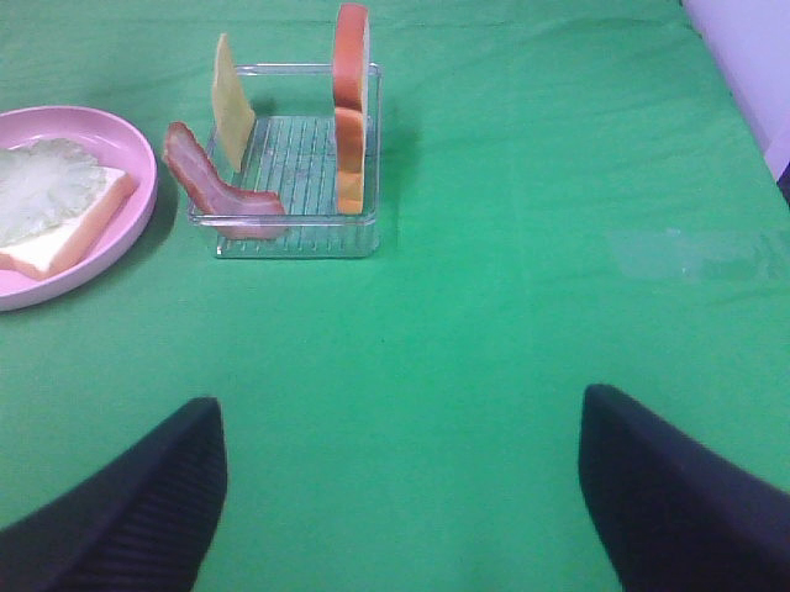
| the bread slice at pixel 42,255 side relative to gripper (left/right) | left |
| forward reach from the gripper tips to the bread slice at pixel 42,255 (m) | 0.315 |
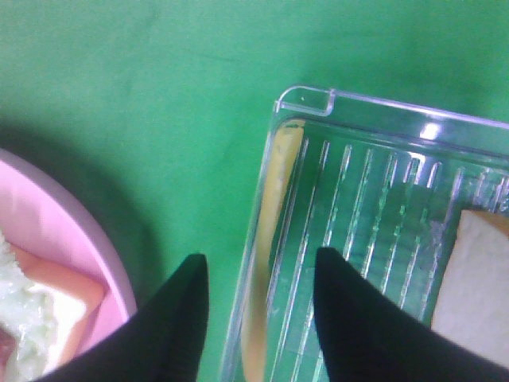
| the bread slice at pixel 471,314 side relative to gripper (left/right) | right |
| forward reach from the gripper tips to the bread slice at pixel 471,314 (m) | 0.036 |
